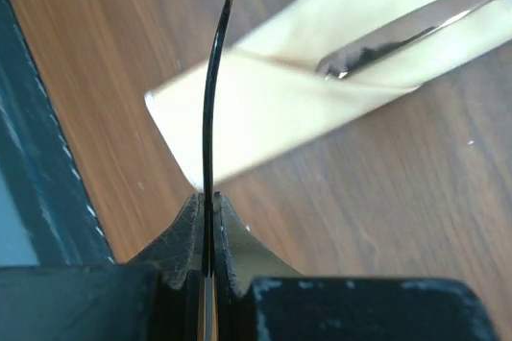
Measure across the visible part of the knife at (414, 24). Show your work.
Actual span ~ 1.9 cm
Endpoints: (408, 12), (422, 39)
Span in the image = sqrt((422 - 408)**2 + (39 - 12)**2) = 30 px
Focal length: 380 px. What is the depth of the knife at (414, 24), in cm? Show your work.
Distance = focal length * actual span / span in the image = 380 * 1.9 / 30 = 24.1 cm
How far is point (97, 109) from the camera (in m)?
0.36
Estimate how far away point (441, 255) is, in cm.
26.4
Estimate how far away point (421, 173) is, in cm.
25.7
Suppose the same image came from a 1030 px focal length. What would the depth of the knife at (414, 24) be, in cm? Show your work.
Distance = focal length * actual span / span in the image = 1030 * 1.9 / 30 = 65.2 cm
